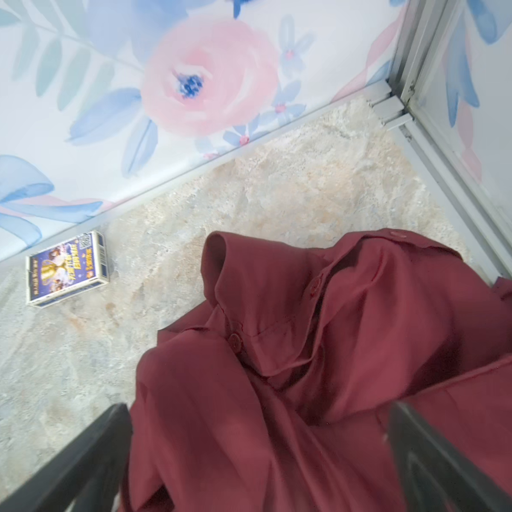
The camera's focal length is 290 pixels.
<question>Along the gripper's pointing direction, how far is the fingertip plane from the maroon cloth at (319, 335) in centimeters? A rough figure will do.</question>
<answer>9 cm.</answer>
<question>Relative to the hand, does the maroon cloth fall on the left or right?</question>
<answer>Right.</answer>
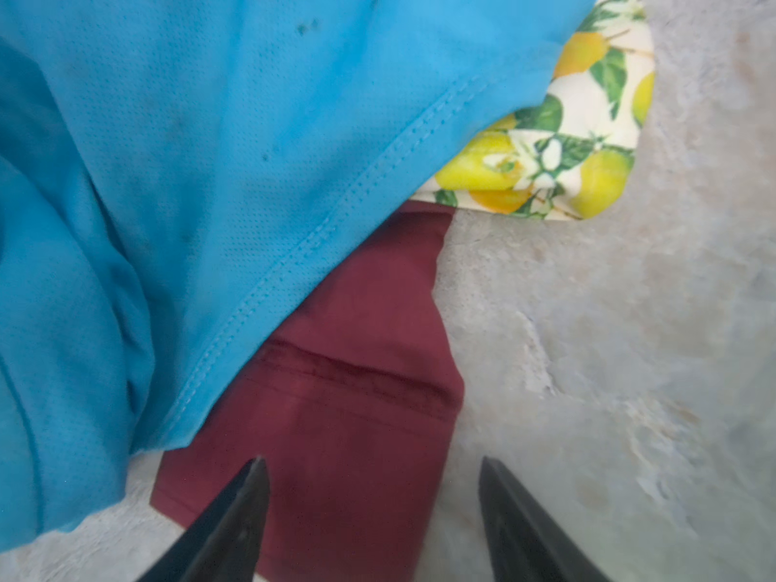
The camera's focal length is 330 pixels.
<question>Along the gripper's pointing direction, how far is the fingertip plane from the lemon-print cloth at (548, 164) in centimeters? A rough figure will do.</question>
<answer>4 cm.</answer>
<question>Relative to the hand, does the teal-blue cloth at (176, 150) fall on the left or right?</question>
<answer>Left.</answer>
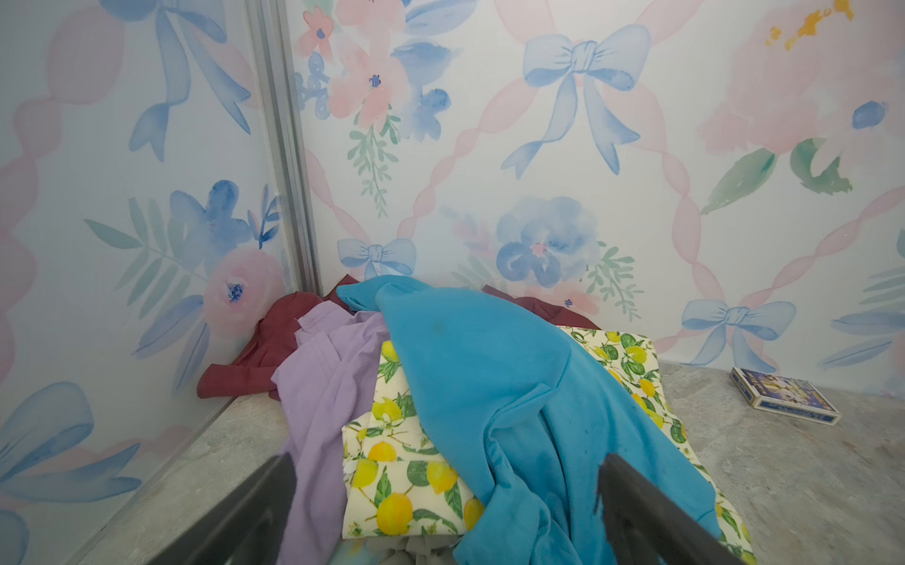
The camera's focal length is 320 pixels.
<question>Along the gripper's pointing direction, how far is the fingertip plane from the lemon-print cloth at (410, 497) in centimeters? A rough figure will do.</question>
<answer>6 cm.</answer>
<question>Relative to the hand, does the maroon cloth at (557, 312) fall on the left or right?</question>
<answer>Right.</answer>
